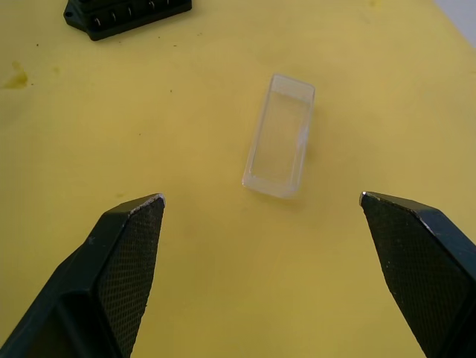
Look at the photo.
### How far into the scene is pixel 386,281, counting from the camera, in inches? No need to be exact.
3 in

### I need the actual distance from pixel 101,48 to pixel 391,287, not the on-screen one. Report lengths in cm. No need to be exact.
26 cm

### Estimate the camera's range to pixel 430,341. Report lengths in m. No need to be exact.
0.07 m

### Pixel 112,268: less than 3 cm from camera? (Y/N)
N

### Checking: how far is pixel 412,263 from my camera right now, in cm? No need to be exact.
7 cm

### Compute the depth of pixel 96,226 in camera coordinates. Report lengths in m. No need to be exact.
0.07 m

